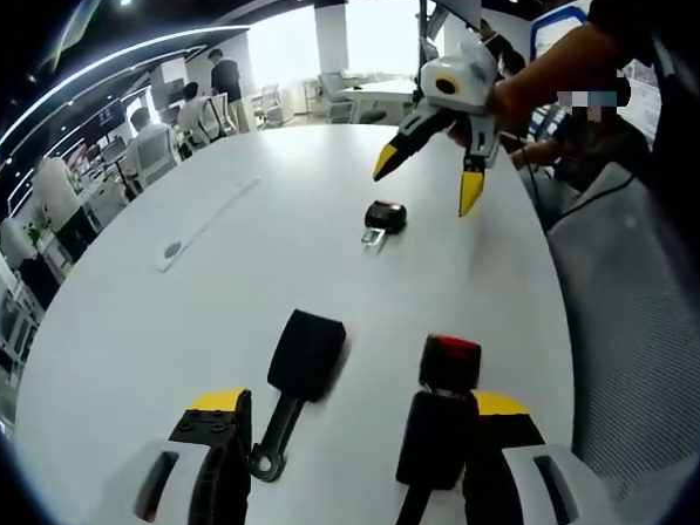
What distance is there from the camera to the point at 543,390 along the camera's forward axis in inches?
6.35

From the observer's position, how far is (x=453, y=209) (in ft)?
1.208

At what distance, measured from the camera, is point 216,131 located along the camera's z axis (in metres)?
2.167

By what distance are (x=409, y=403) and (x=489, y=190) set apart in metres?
0.412

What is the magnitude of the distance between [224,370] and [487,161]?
1.168 feet

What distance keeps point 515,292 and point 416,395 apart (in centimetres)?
18.2

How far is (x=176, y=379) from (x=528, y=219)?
557 millimetres

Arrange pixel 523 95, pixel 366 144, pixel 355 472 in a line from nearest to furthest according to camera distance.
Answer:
1. pixel 355 472
2. pixel 523 95
3. pixel 366 144

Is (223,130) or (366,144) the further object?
(223,130)

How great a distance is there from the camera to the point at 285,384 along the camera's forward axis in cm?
17.9

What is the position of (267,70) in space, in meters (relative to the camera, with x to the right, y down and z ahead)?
(-1.622, -3.796, 3.621)

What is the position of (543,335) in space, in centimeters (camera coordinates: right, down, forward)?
(21.2, 7.7, 20.2)

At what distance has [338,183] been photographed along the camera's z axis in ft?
1.475

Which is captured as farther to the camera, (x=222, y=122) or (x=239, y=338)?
(x=222, y=122)

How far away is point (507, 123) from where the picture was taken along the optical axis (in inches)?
9.16

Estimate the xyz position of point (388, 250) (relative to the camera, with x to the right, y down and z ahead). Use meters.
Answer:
(0.049, -0.016, 0.311)

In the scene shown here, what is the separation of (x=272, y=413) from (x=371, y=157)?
525 millimetres

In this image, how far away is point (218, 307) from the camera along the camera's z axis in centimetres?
26.5

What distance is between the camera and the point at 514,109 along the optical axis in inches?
8.35

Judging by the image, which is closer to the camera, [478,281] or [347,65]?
[478,281]

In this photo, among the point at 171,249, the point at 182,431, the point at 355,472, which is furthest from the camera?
the point at 171,249

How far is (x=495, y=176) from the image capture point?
18.06 inches

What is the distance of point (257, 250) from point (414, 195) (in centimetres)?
26.8
